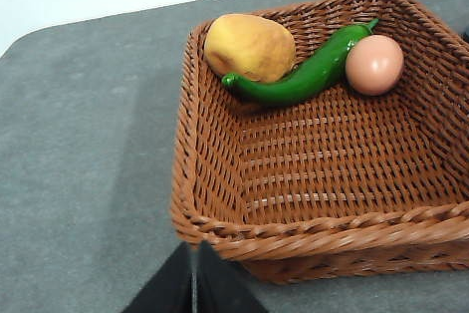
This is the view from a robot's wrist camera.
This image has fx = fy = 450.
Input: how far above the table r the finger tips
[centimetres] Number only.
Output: 11.4
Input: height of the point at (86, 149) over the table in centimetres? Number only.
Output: 0.0
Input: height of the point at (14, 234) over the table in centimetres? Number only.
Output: 0.0
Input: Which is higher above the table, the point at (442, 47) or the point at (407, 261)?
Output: point at (442, 47)
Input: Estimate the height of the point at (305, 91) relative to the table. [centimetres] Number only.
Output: 2.5
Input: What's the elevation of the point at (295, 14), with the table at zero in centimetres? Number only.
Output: 5.8
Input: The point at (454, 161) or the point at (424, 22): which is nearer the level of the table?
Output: point at (454, 161)
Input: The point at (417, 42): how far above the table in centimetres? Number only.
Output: 4.9
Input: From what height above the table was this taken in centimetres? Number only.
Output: 20.7
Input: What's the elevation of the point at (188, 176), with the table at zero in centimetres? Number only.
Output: 6.2
